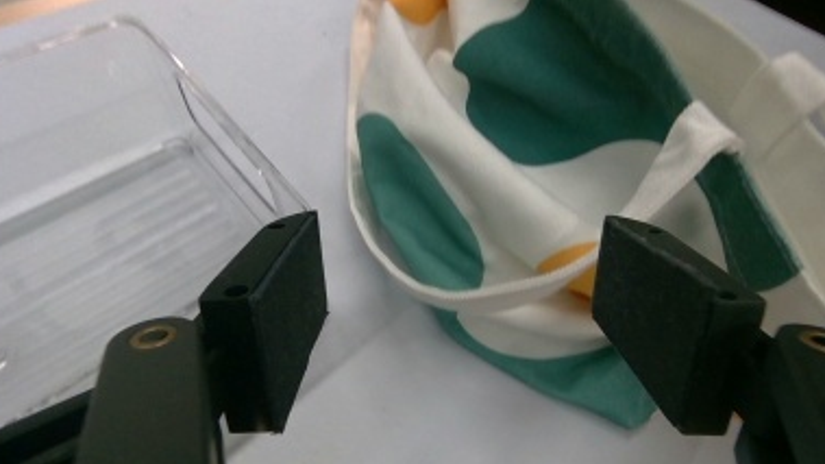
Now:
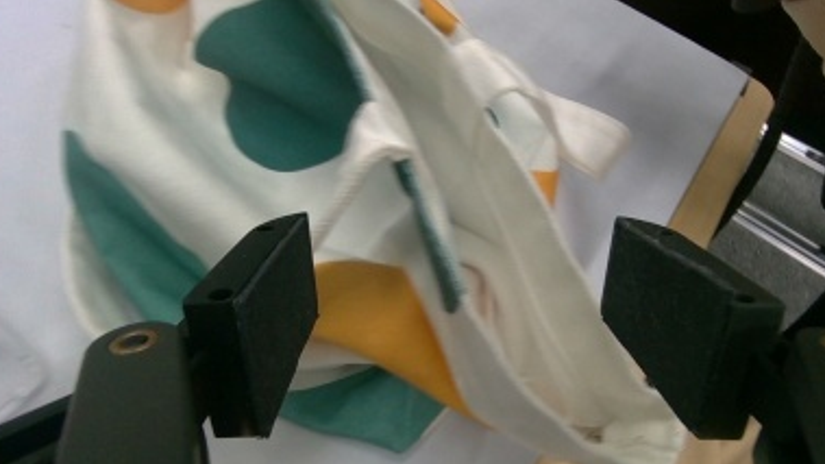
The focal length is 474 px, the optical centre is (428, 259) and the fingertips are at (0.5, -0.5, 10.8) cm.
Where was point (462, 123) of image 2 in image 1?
[755, 128]
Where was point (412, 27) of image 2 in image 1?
[717, 41]
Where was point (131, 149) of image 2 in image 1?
[444, 130]
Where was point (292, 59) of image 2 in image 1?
[554, 68]
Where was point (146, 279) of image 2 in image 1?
[421, 242]
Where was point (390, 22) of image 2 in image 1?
[687, 36]
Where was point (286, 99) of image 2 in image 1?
[539, 103]
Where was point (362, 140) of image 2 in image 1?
[698, 132]
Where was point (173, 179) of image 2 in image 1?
[479, 156]
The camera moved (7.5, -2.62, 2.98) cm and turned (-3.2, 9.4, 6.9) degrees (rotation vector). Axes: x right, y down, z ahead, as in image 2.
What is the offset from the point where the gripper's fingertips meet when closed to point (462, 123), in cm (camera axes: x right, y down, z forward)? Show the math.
Same point in image 1: (755, 128)
Lens distortion: small
Corrected for the turn = (755, 128) rotated by (3.2, -9.4, -6.9) degrees = (638, 81)
Disparity in x = 638 - 462 = 176 px
Pixels from centre = 638 - 428 = 210 px
Depth = (focal length * move right - pixels from centre * move ahead) / disparity = (474 * 7.5 - 210 * 2.98) / 176 = (3555 - 625.8) / 176 = 2929.2 / 176 = 16.6 cm
Right of the camera = (x - centre x) * depth / focal length = (462 - 428) * 16.6 / 474 = 1.2 cm
Down from the camera = (y - centre y) * depth / focal length = (123 - 259) * 16.6 / 474 = -4.8 cm
From the fingertips = (right, down, depth) - fingertips = (1.2, -4.8, 16.6) - (0.5, -0.5, 10.8) = (0.7, -4.3, 5.8) cm
Would the fingertips close on that exact spot? no
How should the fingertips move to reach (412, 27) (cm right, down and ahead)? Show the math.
Same point in image 1: (717, 41)
Lens distortion: small
Corrected for the turn = (717, 41) rotated by (3.2, -9.4, -6.9) degrees = (598, -1)
Disparity in x = 598 - 412 = 186 px
Pixels from centre = 598 - 428 = 170 px
Depth = (focal length * move right - pixels from centre * move ahead) / disparity = (474 * 7.5 - 170 * 2.98) / 186 = (3555 - 506.6) / 186 = 3048.4 / 186 = 16.4 cm
Right of the camera = (x - centre x) * depth / focal length = (412 - 428) * 16.4 / 474 = -0.6 cm
Down from the camera = (y - centre y) * depth / focal length = (27 - 259) * 16.4 / 474 = -8.0 cm
From the fingertips = (right, down, depth) - fingertips = (-0.6, -8.0, 16.4) - (0.5, -0.5, 10.8) = (-1.1, -7.5, 5.6) cm
Would the fingertips close on that exact spot? no
